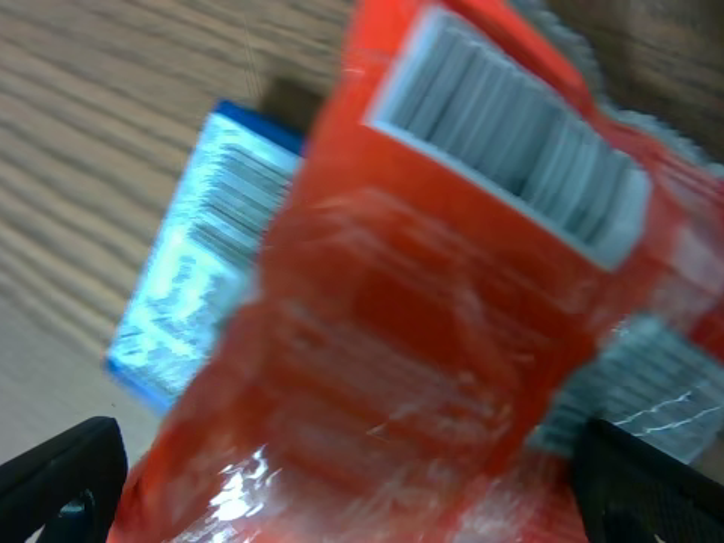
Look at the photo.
Relative to the gripper, how far over to the left or right is the red snack packet? Answer: 2.9cm right
Determine the vertical component, in the gripper camera image, of the red snack packet's offset from the gripper's pointing line. Answer: 3.8cm up
